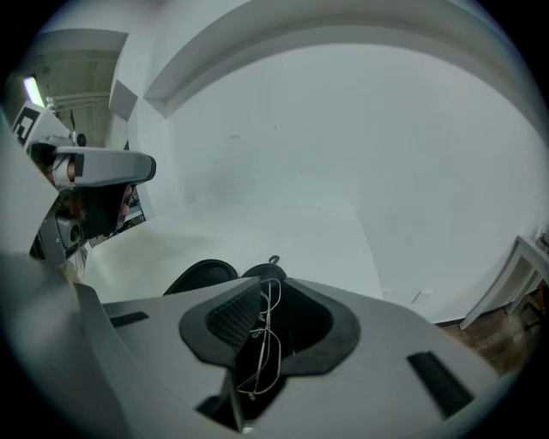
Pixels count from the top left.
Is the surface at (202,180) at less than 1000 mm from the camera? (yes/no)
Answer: yes
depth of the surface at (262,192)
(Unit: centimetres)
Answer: Approximately 50.5 cm.
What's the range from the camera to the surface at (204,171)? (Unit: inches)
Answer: Roughly 23.1 in.
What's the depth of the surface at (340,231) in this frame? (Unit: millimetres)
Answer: Roughly 307 mm from the viewpoint.
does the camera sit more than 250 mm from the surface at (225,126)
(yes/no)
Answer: yes
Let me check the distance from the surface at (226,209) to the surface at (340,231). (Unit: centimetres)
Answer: About 41.6 cm, straight-line.
